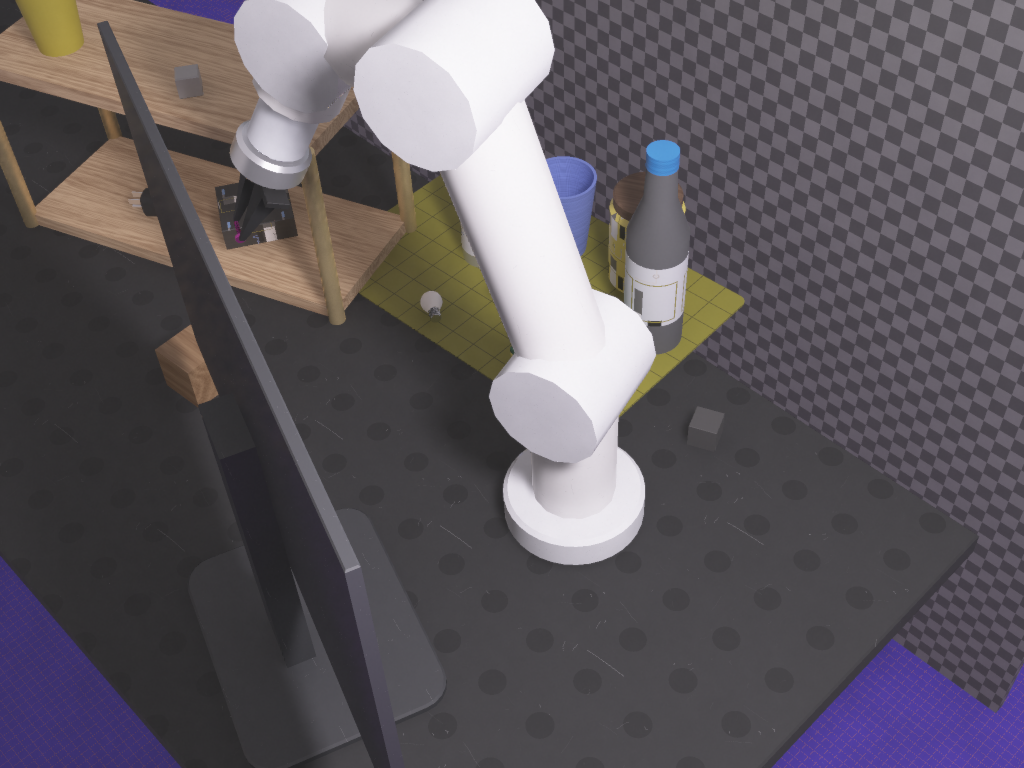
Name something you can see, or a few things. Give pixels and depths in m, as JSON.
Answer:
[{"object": "cube", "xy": [705, 429], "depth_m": 1.180}, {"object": "block", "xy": [188, 81], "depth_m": 1.228}]

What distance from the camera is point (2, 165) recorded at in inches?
54.80

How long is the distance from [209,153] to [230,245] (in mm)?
207

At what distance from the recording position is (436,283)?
1367 millimetres

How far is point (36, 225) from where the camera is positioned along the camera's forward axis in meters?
1.457

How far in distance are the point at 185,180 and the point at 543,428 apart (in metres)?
0.681

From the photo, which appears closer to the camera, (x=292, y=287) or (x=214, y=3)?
(x=292, y=287)

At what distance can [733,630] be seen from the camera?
1.065 meters

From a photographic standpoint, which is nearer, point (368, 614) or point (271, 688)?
point (368, 614)

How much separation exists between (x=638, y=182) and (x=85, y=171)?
667 millimetres

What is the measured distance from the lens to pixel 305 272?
1364 millimetres

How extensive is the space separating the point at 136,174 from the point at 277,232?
22.3 centimetres

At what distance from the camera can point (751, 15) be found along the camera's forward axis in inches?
57.83

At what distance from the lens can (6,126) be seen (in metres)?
1.596

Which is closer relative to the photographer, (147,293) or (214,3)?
(147,293)

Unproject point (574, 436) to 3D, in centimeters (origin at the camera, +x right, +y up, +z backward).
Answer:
(4.9, -4.1, -99.0)

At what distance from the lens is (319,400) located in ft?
4.134

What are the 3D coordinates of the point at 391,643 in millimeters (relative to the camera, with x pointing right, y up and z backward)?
(-100, -216, -1058)
